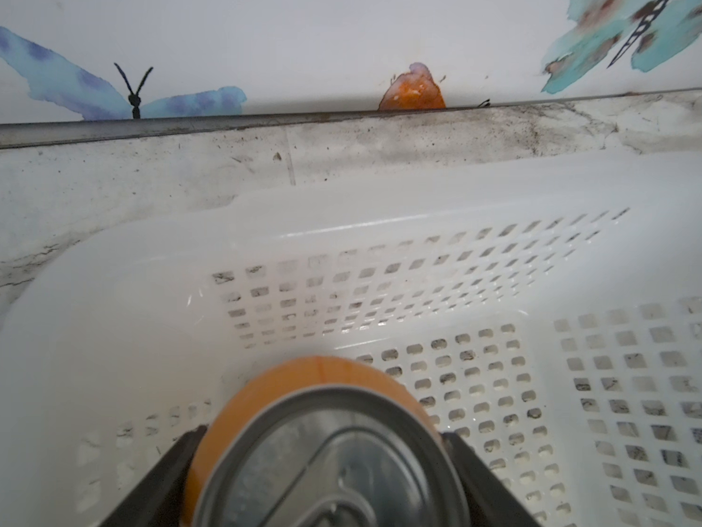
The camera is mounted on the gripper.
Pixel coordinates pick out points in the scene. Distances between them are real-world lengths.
**Give an estimate of the distance between the spot at (683,52) and the spot at (208,234).**
14.3 in.

**The spot at (415,218) or the spot at (507,492), which one's closer?**
The spot at (507,492).

**how much farther is the spot at (500,398) compared to the spot at (208,234)**
4.6 in.

**What's the range from the camera to the spot at (1,234)?**
6.3 in.

**How far is the spot at (683,52) from where the picture was taken?**
10.5 in.

**Tell me how far into the scene the spot at (226,4) sits, measured from the camera.**
6.3 in.

